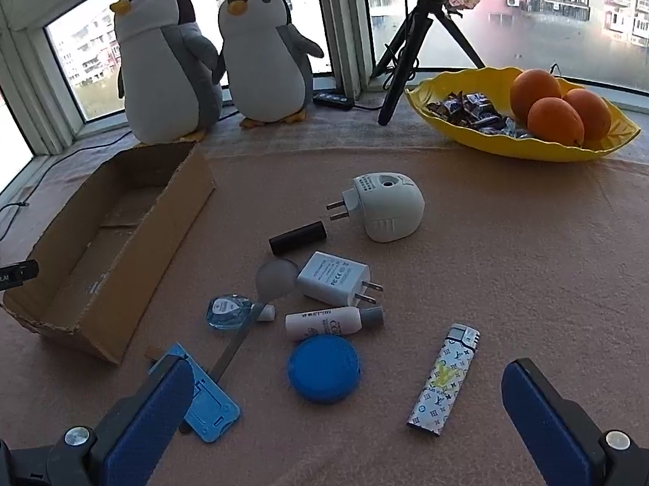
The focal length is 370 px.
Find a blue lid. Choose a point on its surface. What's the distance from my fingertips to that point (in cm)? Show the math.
Where the fingertips would meet: at (349, 354), depth ≈ 12.9 cm
Blue lid: at (322, 364), depth ≈ 24.2 cm
Forward = object depth - fingertip depth = 24.2 - 12.9 = 11.3 cm
Right of the fingertips ≈ -1.7 cm
Down from the fingertips ≈ 3.9 cm
Straight-line distance = √(forward² + right² + down²) = √(11.3² + (-1.7)² + 3.9²) = 12.1 cm
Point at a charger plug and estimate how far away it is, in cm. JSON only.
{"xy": [336, 281], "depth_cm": 27.8}
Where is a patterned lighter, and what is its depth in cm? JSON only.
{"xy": [445, 380], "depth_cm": 22.6}
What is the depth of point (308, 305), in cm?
29.4
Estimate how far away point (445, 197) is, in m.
0.360
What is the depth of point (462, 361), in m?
0.233
